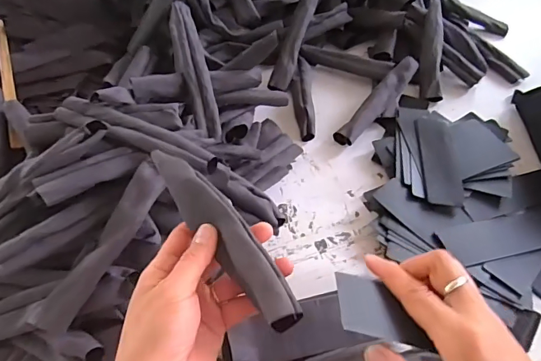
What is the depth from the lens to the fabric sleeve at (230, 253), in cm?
33.5
